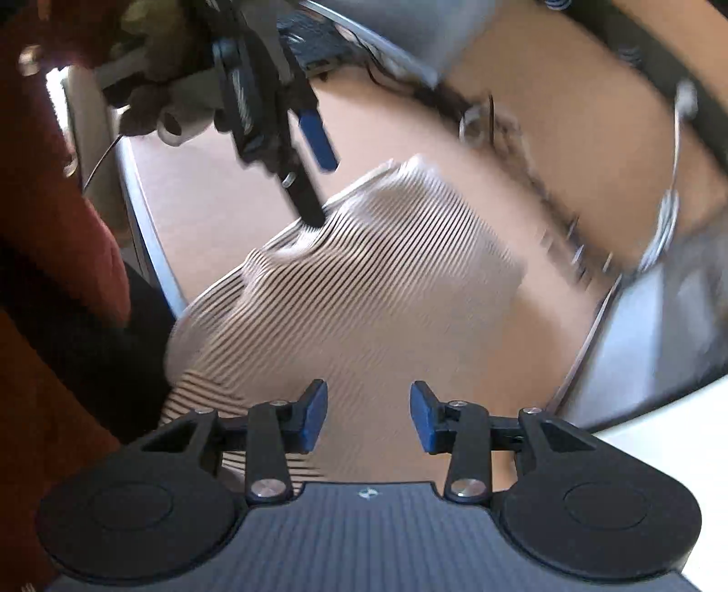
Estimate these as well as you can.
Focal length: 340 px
Q: Camera distance of the point at column 426, row 399? Measure in cm. Leave out the unit.
A: 11.1
Q: What is the Euclidean distance between the point at column 576, row 439 and the point at column 387, row 510? Measure in cm. Leave out the unit.
A: 5.3
Q: Judging from the image, how far is the point at column 426, row 399 from the point at column 443, row 31? Measure in cm. Leave out the unit.
A: 48.3
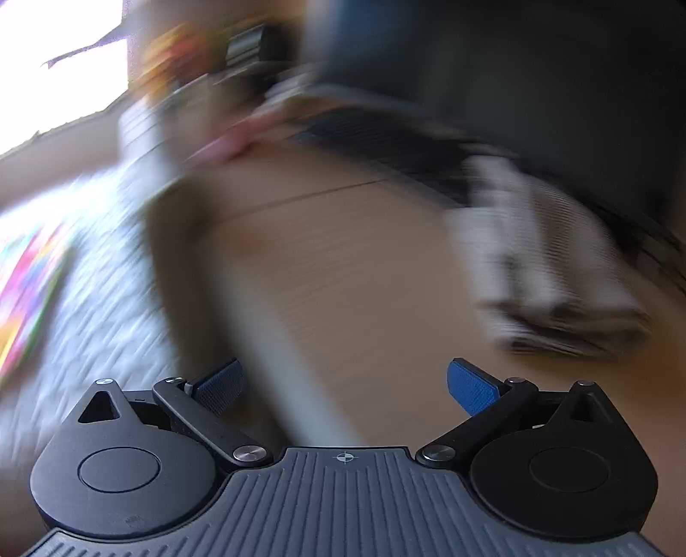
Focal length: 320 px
Q: Camera distance of the point at column 222, row 376? Measure in cm. Leave out the unit.
A: 11.2
Q: What is the Euclidean distance between the point at column 581, row 263 and the point at column 600, row 245? Measure in cm. Leave out the unit.
A: 4.9
Q: Judging from the image, how far is the point at column 323, row 216 from the point at column 433, row 213? Measure in cm. Leave out the unit.
A: 14.5
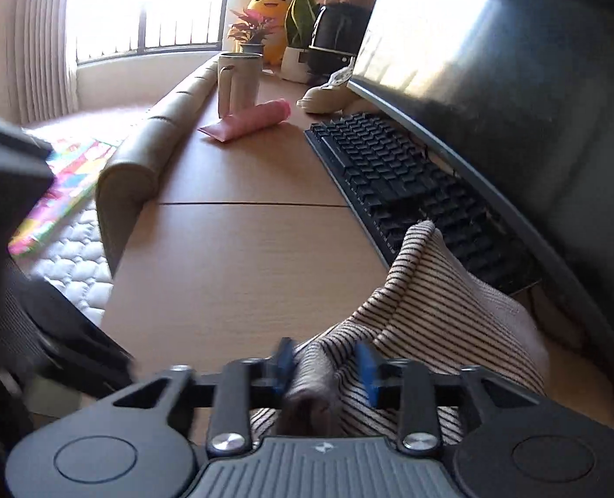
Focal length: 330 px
Q: Camera distance of the point at column 294, row 447? Measure in cm. Leave out the unit.
A: 5.3
Q: What is the Euclidean distance between the point at column 294, row 447 and the point at column 324, row 411? Measure in cm. Leave out the unit.
A: 5.1
Q: Judging from the image, how far is the point at column 177, row 412 from the point at column 96, row 474? Measure in cm. Leave out the unit.
A: 3.1
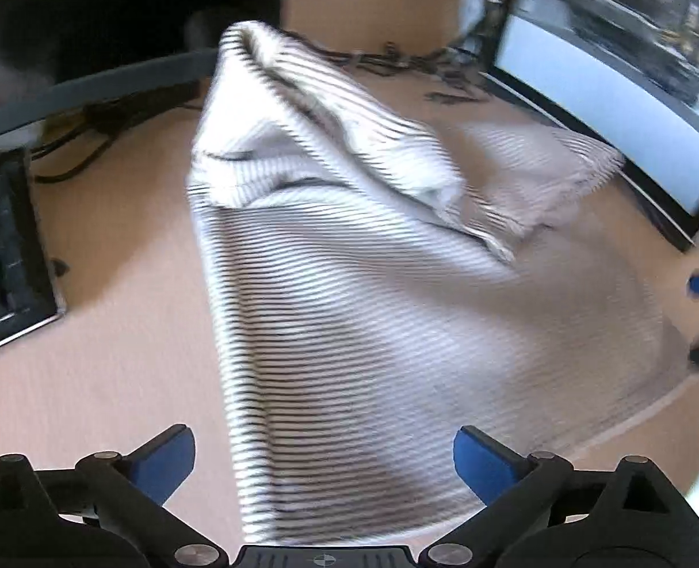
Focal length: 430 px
Q: Camera distance of the point at column 466, row 438? Measure in cm. Leave out the unit.
A: 12.8
Q: What is the Euclidean distance between the point at column 211, row 565 and the point at column 137, row 187? Measure in cm. Leave out the unit.
A: 30.2
Q: Judging from the image, how far is the point at column 126, row 83 from the point at column 75, row 247? Measure in cm. Leave out the unit.
A: 11.5
